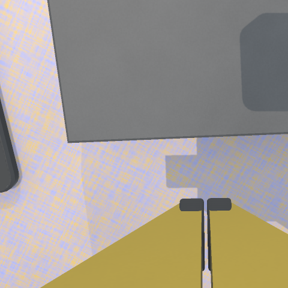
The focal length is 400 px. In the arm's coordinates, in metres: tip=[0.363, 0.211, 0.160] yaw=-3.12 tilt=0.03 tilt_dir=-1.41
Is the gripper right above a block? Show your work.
Block: pixel (253, 66)
Where the gripper would land: (205, 131)
Error right in the image ≈ 0.020 m
Error up in the image ≈ 0.040 m
Image right, in the arm's axes = (cos(yaw), sin(yaw)) = (cos(-3.12), sin(-3.12)) = (-1.000, -0.022)
Image up, in the arm's axes = (-sin(yaw), cos(yaw)) = (0.022, -1.000)
Move = error right × image right + error up × image up = 0.020 × (-1.000, -0.022) + 0.040 × (0.022, -1.000) = (-0.019, -0.040) m
Goal = tip + move = (0.363, 0.211) + (-0.019, -0.040) = (0.344, 0.171) m
Length of the move = √((-0.019)² + (-0.040)²) = 0.044 m
Lined up (within 0.02 m)? 0.044 ≥ 0.02, so no
